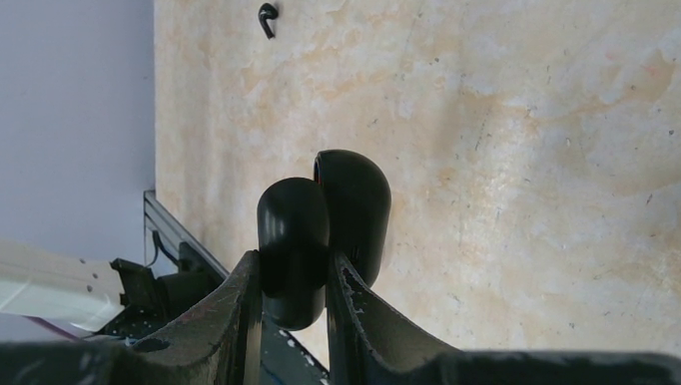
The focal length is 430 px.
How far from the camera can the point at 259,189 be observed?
1.507 feet

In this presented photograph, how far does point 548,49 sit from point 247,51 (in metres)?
0.31

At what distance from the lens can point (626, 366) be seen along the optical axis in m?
0.04

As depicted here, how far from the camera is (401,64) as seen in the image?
0.957ft

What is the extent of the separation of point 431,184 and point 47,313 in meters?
0.40

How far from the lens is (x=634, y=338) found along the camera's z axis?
204mm

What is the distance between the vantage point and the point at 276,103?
41.6 cm

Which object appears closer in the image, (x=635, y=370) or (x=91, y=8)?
(x=635, y=370)

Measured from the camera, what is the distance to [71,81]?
0.66 m

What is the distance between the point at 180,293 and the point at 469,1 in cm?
46.7

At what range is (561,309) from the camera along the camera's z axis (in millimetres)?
227

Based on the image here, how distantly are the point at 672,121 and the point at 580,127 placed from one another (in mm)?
35

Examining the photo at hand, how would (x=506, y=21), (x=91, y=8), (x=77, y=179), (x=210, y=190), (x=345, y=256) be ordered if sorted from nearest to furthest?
1. (x=345, y=256)
2. (x=506, y=21)
3. (x=210, y=190)
4. (x=91, y=8)
5. (x=77, y=179)

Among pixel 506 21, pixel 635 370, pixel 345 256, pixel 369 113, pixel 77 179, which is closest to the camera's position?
pixel 635 370

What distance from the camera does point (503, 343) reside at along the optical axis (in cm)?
25.5

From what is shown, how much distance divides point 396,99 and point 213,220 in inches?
13.88

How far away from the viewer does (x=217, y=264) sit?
564 mm

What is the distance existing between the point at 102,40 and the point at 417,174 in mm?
626

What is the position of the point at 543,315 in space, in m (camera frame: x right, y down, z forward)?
(0.107, 0.065, 0.235)

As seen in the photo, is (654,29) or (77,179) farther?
(77,179)

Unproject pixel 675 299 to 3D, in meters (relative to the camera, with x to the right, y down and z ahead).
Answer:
(0.142, 0.046, 0.191)

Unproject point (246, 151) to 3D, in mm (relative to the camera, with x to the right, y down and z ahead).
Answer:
(-105, -46, 472)

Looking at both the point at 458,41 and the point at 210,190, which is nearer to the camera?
the point at 458,41
